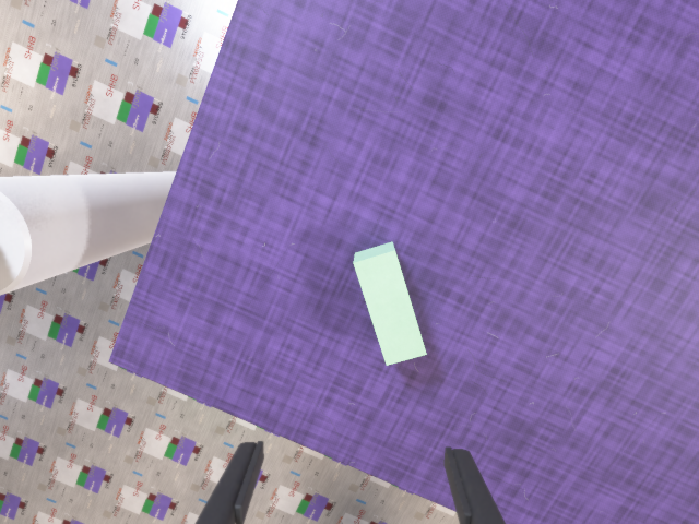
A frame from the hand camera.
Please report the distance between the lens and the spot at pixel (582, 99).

30.2 centimetres

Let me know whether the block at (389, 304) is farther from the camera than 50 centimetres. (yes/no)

no

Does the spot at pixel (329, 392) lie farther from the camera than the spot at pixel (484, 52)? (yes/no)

yes

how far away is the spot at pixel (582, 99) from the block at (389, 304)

19.3 centimetres

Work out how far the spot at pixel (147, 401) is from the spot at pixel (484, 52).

115.5 centimetres

